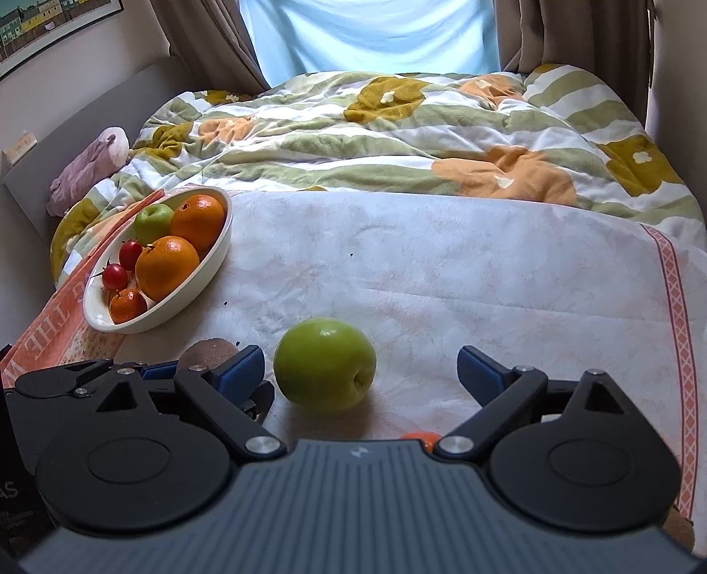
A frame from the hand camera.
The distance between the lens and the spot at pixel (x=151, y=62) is 1200 mm.
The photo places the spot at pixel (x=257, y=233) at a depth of 313 mm.
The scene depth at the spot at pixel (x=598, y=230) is 221 mm.
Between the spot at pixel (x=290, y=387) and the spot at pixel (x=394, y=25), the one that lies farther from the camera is the spot at pixel (x=394, y=25).
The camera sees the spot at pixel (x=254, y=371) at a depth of 118 mm.
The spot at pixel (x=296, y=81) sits 1199 mm from the camera.
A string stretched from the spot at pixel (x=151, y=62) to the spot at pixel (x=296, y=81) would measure 858 mm.
